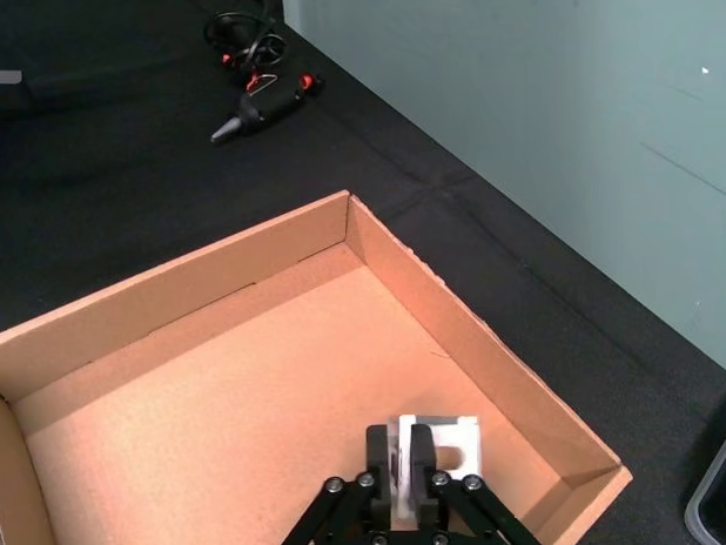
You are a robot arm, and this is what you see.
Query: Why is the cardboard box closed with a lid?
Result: It isn't; the box is open.
Query: Quick one: depth of the point located at column 457, row 332, in m?
Result: About 0.244 m from the camera.
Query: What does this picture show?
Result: A black gripper holds a white object inside an open cardboard box on a black cloth surface, with a black corded tool with a pointed tip lying behind it.
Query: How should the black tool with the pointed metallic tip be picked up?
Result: Grasp it by its black body, keeping clear of the pointed tip, and mind the attached cord.
